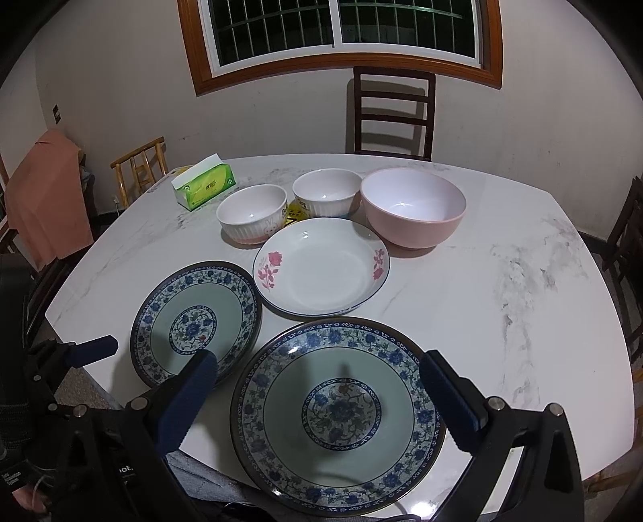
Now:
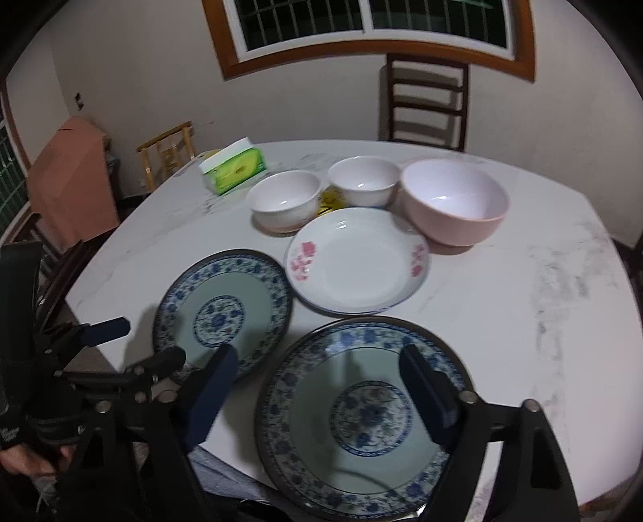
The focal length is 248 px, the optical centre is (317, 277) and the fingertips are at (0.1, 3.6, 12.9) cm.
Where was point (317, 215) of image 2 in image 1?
[282, 227]
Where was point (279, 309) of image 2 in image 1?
[248, 316]
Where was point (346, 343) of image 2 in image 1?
[313, 344]
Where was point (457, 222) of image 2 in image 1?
[416, 225]
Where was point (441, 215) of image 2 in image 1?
[401, 220]
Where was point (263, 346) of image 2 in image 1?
[235, 350]
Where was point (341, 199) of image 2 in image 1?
[306, 210]
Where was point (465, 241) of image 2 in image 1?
[425, 243]
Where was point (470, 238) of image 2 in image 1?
[430, 240]
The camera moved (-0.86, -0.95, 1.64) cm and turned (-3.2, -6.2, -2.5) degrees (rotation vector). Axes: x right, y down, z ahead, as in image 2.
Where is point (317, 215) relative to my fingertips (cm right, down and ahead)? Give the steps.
In image 1: (282, 227)
Lens distortion: small
With the camera's turn undone = (282, 227) rotated by (3.2, 6.2, 2.5) degrees = (311, 212)
Shift in x = 311 - 317 = -6 px, too small to triangulate
Estimated depth ≈ 35.3 cm
Right of the camera ≈ 0.0 cm
Down from the camera ≈ -9.1 cm
From the fingertips = (right, down, depth) - fingertips = (0.0, -9.1, 35.3) - (0.1, 3.6, 12.9) = (-0.1, -12.7, 22.4) cm
Between the fingers? no
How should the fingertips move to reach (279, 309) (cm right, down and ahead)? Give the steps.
In image 1: (248, 316)
Lens distortion: too large to triangulate
Estimated depth ≈ 26.9 cm
Right of the camera = (x - centre x) * depth / focal length = (279 - 317) * 26.9 / 248 = -4.1 cm
Down from the camera = (y - centre y) * depth / focal length = (309 - 277) * 26.9 / 248 = 3.5 cm
From the fingertips = (right, down, depth) - fingertips = (-4.1, 3.5, 26.9) - (0.1, 3.6, 12.9) = (-4.2, -0.1, 14.0) cm
Between the fingers? no
